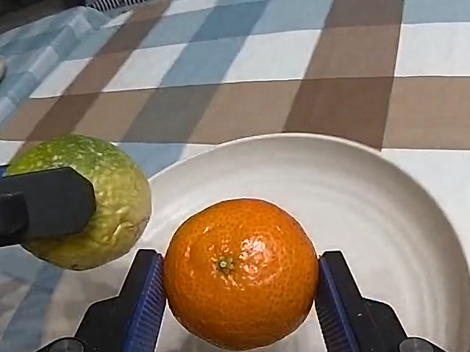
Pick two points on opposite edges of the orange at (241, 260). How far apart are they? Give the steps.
Real size ≈ 4.1 cm
Edge pixels: (241, 198), (241, 350)
Size in the image = 350 - 198 = 152 px
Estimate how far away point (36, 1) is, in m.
2.33
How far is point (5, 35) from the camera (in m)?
1.05
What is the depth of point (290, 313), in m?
0.11
